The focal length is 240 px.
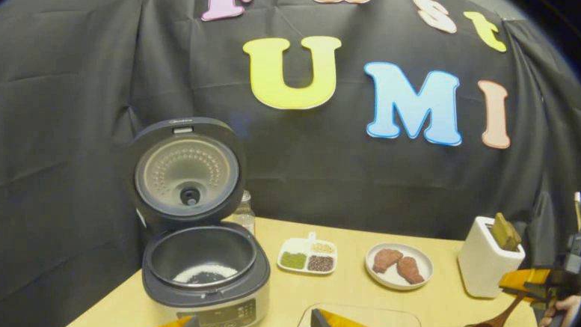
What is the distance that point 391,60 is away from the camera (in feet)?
2.491

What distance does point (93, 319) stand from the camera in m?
0.280

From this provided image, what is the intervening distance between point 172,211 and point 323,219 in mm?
593

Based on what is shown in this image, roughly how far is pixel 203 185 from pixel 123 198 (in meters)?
0.643

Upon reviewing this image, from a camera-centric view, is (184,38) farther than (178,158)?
Yes

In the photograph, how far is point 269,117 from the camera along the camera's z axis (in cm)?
85.7

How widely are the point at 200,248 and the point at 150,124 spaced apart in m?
0.723

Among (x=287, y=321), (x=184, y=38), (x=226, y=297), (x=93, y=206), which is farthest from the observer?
(x=184, y=38)

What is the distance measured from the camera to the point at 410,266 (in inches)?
23.19

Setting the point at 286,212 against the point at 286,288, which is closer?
the point at 286,288

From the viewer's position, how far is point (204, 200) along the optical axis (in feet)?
1.619

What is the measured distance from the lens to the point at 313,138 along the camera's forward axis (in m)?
0.849

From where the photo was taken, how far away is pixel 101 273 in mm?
660

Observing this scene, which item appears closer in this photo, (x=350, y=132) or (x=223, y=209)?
(x=223, y=209)

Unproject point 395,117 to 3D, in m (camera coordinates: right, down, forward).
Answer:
(0.378, -0.201, 0.796)

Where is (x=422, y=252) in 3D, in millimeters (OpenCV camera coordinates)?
(442, 297, 640)

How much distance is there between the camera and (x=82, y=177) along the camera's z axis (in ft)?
2.170

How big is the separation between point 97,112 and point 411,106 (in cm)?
121.0

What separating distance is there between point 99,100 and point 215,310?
0.991m

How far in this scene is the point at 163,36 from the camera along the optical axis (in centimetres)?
84.2

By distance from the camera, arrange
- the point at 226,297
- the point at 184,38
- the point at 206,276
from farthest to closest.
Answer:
1. the point at 184,38
2. the point at 206,276
3. the point at 226,297

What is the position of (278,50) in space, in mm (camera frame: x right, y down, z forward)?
(-28, -485, 807)

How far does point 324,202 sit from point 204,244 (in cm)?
51.2
